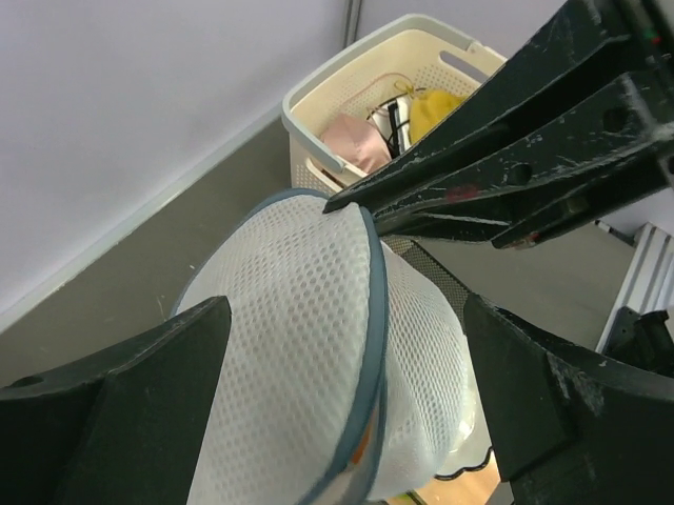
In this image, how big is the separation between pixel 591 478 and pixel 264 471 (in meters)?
0.115

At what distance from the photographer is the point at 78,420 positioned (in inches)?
2.61

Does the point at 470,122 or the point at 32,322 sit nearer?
the point at 470,122

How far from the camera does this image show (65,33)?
441 mm

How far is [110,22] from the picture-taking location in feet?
1.554

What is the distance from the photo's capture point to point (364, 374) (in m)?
0.138

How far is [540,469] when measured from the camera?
0.089 m

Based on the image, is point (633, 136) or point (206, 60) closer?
point (633, 136)

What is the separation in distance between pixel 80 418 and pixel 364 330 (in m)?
0.090

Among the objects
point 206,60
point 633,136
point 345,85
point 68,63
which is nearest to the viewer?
point 633,136

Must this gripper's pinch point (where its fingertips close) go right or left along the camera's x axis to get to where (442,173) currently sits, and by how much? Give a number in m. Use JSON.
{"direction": "right", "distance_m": 0.039}

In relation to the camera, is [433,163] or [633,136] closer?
[633,136]

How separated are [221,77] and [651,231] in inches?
33.18

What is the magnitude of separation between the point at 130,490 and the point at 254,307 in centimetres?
9.0

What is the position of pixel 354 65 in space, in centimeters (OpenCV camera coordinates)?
(2.0, -31.0, 67.7)

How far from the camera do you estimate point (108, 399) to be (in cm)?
7.5

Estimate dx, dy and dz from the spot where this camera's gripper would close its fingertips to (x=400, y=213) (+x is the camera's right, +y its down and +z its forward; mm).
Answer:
(23, -36, 20)

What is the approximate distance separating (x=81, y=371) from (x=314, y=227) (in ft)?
0.369

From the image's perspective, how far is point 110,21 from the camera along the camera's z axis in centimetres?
47.3

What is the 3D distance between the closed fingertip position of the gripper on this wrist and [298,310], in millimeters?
19

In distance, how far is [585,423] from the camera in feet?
0.238

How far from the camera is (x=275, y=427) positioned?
0.494 ft

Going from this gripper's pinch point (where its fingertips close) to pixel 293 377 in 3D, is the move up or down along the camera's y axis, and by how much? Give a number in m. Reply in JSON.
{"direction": "down", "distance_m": 0.026}

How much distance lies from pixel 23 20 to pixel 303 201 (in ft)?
1.360

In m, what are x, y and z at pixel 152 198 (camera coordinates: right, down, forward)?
(-0.325, -0.094, 0.700)

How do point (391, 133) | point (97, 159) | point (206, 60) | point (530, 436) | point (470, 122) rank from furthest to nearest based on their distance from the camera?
point (391, 133) → point (206, 60) → point (97, 159) → point (470, 122) → point (530, 436)

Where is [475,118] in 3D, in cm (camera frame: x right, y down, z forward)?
(4.9, -5.0, 15.2)
